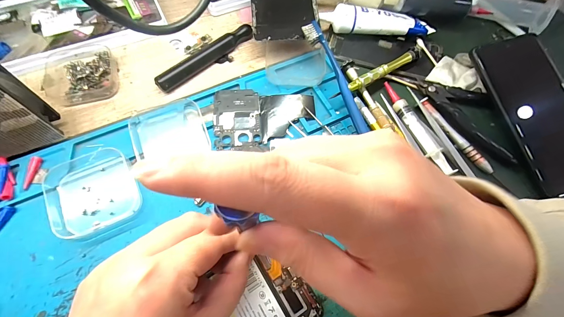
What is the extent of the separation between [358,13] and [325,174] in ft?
0.912

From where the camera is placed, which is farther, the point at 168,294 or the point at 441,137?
the point at 441,137

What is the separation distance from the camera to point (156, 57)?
0.290 m

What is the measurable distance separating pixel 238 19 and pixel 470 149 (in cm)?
29.7

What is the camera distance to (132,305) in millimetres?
117

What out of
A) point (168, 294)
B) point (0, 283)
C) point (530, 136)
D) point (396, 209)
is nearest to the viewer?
point (396, 209)

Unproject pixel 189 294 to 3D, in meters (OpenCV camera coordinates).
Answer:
(-0.047, 0.069, 0.131)

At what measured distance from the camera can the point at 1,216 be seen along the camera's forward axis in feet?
0.682

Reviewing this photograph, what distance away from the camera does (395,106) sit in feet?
0.886

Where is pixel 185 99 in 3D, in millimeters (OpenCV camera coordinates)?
(-97, -59, 259)

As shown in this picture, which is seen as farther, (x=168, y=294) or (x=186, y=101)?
(x=186, y=101)

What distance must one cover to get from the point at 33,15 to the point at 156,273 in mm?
357

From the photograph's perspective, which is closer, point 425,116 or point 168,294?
point 168,294

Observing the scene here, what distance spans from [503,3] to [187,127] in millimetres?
432

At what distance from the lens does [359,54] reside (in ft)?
1.003

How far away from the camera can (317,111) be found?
0.876 feet

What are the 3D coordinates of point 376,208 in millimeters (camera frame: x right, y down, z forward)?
(29, 15, 80)

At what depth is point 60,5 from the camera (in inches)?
11.97

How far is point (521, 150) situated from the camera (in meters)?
0.248

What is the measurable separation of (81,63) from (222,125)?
155mm

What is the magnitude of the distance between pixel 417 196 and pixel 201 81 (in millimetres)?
257

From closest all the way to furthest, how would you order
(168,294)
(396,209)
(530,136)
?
(396,209) < (168,294) < (530,136)

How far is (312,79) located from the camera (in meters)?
0.277
